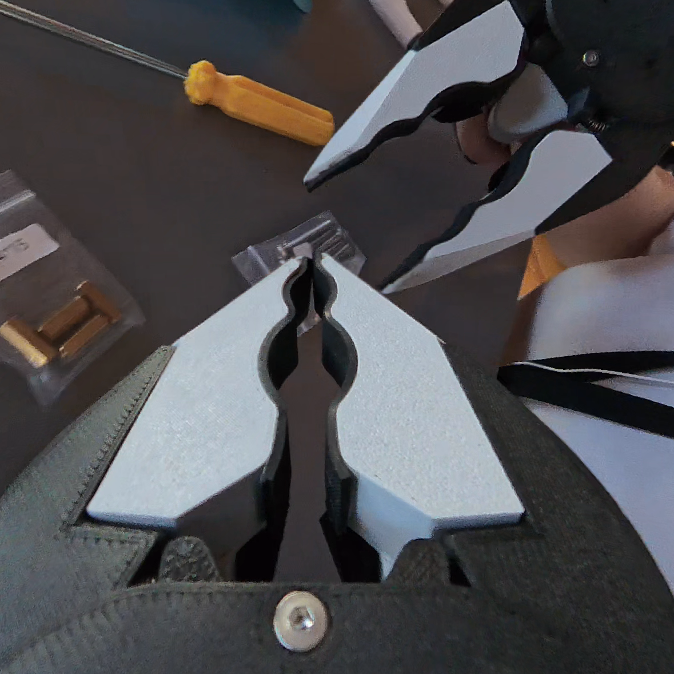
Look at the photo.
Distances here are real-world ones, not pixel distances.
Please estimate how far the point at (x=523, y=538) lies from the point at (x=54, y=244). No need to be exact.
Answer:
approximately 0.15 m
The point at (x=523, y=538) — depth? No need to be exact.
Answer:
approximately 0.07 m
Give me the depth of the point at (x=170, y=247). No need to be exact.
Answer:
approximately 0.16 m
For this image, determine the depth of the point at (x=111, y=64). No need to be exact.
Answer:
approximately 0.17 m
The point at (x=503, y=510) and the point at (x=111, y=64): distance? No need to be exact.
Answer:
approximately 0.20 m
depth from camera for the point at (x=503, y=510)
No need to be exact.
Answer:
approximately 0.07 m
